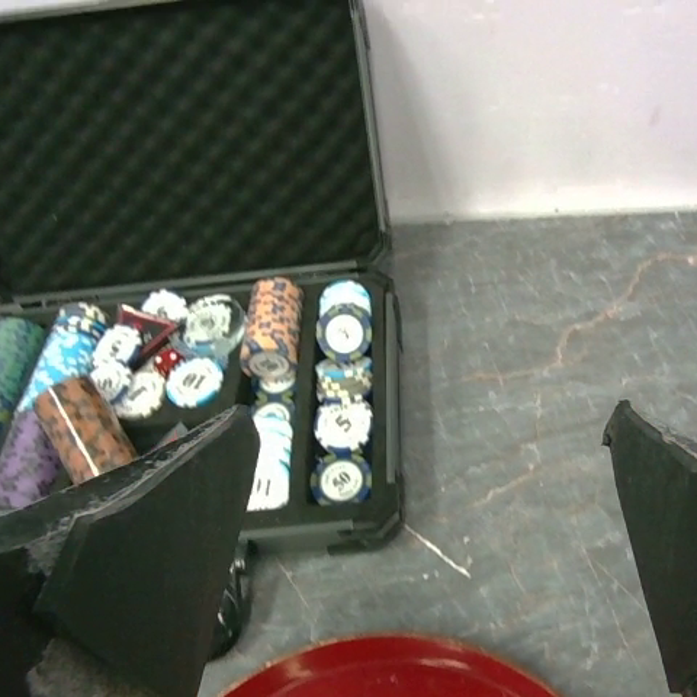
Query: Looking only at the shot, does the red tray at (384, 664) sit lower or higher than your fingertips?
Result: lower
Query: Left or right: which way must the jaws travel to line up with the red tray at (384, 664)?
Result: left
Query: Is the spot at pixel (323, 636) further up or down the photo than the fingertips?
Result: down
